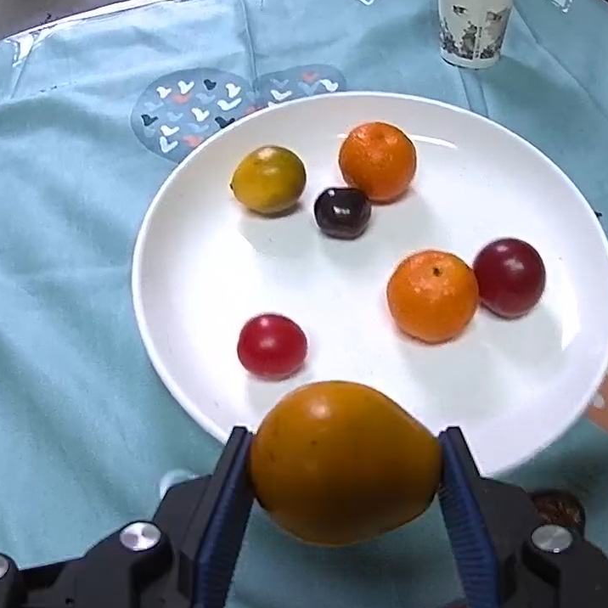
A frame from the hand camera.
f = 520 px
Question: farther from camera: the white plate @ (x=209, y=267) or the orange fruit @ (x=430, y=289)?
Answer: white plate

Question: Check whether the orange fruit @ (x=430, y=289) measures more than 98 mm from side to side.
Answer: no

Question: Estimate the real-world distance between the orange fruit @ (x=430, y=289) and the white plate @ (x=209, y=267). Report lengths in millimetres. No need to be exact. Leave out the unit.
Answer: 120

